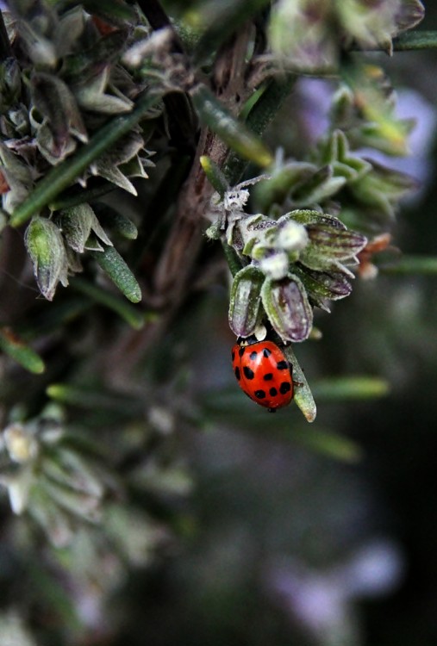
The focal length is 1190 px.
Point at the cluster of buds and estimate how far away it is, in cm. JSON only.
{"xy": [284, 266], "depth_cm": 9.2}
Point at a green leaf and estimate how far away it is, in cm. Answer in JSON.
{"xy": [81, 161], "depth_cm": 9.4}
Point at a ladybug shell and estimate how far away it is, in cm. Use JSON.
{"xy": [264, 374], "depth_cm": 10.4}
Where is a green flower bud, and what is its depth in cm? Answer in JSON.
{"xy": [46, 255], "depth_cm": 9.9}
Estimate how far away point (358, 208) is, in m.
0.118
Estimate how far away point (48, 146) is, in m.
0.095
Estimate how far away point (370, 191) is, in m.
0.117
